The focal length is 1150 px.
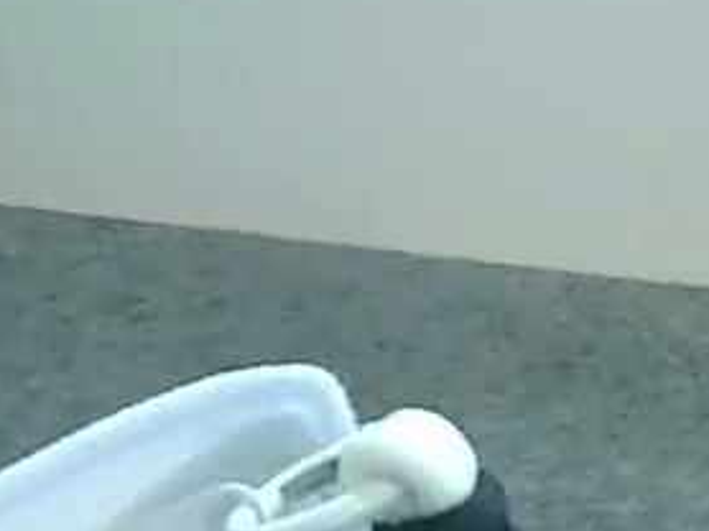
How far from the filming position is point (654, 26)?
1.600 feet

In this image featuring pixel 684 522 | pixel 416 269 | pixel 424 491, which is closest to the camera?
pixel 424 491

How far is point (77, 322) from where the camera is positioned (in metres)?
0.499

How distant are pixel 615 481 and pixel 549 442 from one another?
1.24 inches

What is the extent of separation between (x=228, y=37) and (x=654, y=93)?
184mm

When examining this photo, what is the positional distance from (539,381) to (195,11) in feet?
0.701

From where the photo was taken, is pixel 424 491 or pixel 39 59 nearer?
pixel 424 491

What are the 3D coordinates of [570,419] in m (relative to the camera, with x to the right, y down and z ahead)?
(0.085, 0.061, 0.447)

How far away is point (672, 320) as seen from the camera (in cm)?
50.1

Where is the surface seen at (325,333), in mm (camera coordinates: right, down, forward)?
(-13, 29, 500)

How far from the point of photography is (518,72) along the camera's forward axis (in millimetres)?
499

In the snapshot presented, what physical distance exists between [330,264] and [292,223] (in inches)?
1.19

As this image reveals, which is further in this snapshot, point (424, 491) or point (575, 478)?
point (575, 478)

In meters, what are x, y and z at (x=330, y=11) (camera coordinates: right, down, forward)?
(-0.009, -0.105, 0.502)

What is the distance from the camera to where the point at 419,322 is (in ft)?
1.656

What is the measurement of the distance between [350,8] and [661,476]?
0.233 m

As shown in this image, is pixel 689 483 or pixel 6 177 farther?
pixel 6 177

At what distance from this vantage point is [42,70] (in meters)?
0.546

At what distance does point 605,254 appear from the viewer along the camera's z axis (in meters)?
0.532

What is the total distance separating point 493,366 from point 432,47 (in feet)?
0.452

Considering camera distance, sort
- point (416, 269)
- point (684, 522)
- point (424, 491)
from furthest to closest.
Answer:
1. point (416, 269)
2. point (684, 522)
3. point (424, 491)

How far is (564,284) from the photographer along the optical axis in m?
0.530

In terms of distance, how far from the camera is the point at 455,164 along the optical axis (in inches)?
20.57
